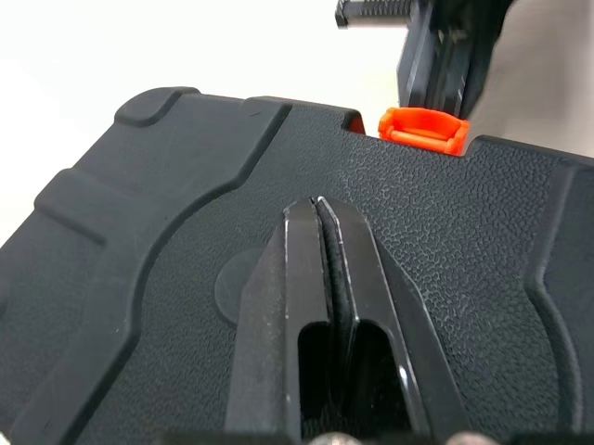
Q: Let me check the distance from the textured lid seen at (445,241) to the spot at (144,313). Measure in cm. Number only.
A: 8.2
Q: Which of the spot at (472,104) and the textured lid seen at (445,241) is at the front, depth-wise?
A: textured lid seen at (445,241)
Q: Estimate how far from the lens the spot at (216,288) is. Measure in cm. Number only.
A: 9.5
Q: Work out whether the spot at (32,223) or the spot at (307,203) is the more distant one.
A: spot at (32,223)
